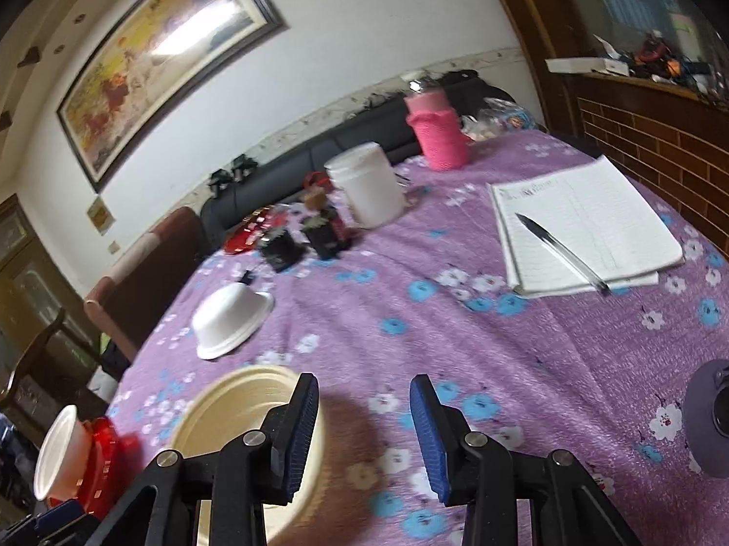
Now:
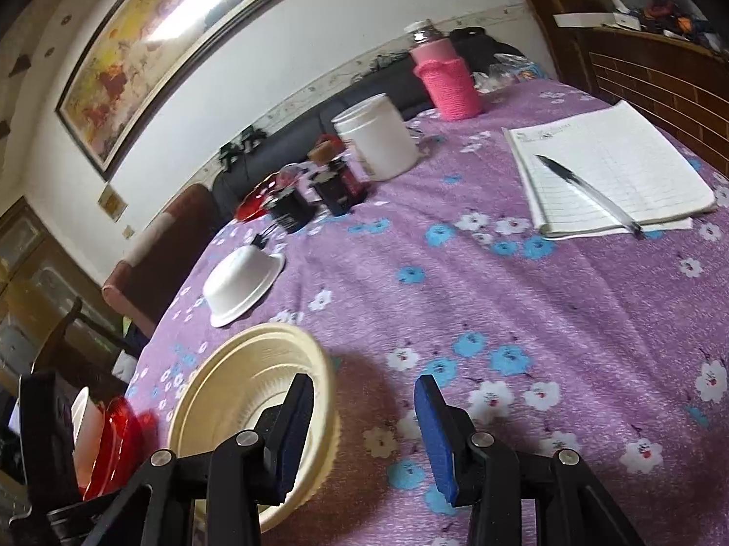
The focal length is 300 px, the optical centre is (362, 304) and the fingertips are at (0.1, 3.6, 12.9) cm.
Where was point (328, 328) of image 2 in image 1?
[316, 371]
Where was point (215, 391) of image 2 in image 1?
[209, 423]
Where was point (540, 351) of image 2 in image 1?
[507, 400]
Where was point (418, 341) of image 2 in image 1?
[398, 388]
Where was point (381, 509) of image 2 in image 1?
[362, 534]
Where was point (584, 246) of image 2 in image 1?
[553, 304]
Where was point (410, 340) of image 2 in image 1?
[391, 387]
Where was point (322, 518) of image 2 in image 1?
[309, 542]
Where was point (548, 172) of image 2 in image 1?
[526, 231]
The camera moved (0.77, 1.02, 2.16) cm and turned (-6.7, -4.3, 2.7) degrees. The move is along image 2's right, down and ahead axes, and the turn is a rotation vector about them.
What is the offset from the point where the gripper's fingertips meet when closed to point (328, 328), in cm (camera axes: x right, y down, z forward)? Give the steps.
In image 1: (316, 371)
Lens distortion: too large to triangulate
Estimated depth ≈ 24.4 cm
Right of the camera = (x − centre x) × depth ÷ focal length = (328 − 362) × 24.4 ÷ 300 = -2.8 cm
Down from the camera = (y − centre y) × depth ÷ focal length = (328 − 304) × 24.4 ÷ 300 = 2.0 cm
Offset = (right, down, depth) − fingertips = (-2.8, 2.0, 24.4) − (0.1, 3.6, 12.9) = (-2.9, -1.6, 11.5) cm
Between the fingers? no
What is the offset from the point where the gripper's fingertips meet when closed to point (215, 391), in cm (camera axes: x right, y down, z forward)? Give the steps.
In image 1: (209, 423)
Lens distortion: too large to triangulate
Estimated depth ≈ 20.6 cm
Right of the camera ≈ -11.4 cm
Down from the camera ≈ 6.8 cm
Offset = (right, down, depth) − fingertips = (-11.4, 6.8, 20.6) − (0.1, 3.6, 12.9) = (-11.5, 3.2, 7.7) cm
Between the fingers? no
